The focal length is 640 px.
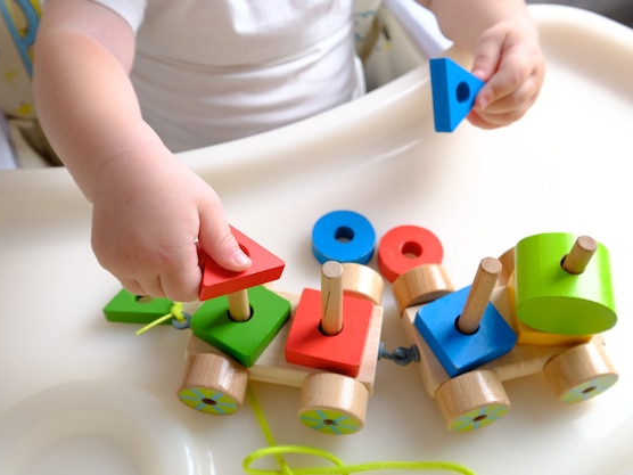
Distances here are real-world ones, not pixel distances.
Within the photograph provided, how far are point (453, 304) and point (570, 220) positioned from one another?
16 centimetres

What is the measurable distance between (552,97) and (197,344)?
428 millimetres

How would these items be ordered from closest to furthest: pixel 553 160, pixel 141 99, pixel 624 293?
pixel 624 293, pixel 553 160, pixel 141 99

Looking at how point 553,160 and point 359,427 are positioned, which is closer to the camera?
point 359,427

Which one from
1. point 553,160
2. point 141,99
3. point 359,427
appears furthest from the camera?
point 141,99

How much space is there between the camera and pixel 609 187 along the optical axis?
0.56 meters

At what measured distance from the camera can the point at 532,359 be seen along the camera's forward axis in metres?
0.43

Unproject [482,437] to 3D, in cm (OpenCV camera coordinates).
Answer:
(11, 13, 43)

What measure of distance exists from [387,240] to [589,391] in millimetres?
183

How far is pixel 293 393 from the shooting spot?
17.5 inches

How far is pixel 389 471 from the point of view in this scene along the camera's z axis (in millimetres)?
412

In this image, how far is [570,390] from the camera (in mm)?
417

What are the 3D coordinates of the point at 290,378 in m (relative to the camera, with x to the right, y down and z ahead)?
(-0.02, 0.09, 0.43)

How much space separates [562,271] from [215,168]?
0.28 metres

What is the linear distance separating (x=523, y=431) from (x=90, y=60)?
40 cm

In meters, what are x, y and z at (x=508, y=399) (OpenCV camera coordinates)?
(0.13, 0.11, 0.43)

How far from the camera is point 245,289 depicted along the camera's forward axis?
0.41m

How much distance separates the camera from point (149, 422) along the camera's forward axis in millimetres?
418

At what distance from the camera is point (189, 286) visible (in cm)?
39

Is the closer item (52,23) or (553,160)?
(52,23)

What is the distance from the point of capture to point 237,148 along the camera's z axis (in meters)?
0.55

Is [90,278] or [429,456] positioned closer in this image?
[429,456]

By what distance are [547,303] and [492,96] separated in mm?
185
